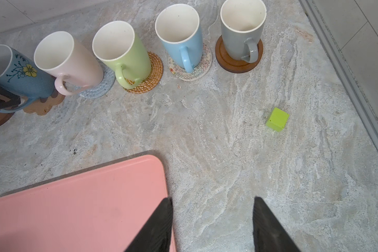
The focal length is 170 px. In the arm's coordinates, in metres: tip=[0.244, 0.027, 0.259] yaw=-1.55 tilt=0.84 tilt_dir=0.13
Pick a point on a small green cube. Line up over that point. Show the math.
Small green cube: at (277, 120)
Where the gripper would land: (226, 186)
Offset right in the picture ~ 0.099 m
Offset up in the picture ~ 0.108 m
Picture right, in the arm's axes = (cos(yaw), sin(yaw)) = (cos(-1.55), sin(-1.55)) = (0.021, -1.000)
Picture up, in the arm's axes = (-sin(yaw), cos(yaw)) = (1.000, 0.021)
Move = offset right * picture right + offset up * picture up = 0.099 * (0.021, -1.000) + 0.108 * (1.000, 0.021) = (0.110, -0.097) m
New position = tip + move = (0.244, 0.027) + (0.110, -0.097) = (0.354, -0.070) m
Distance to move = sqrt(0.110**2 + (-0.097)**2) = 0.147 m
Lined up before the move (within 0.02 m)? 0.147 >= 0.02, so no
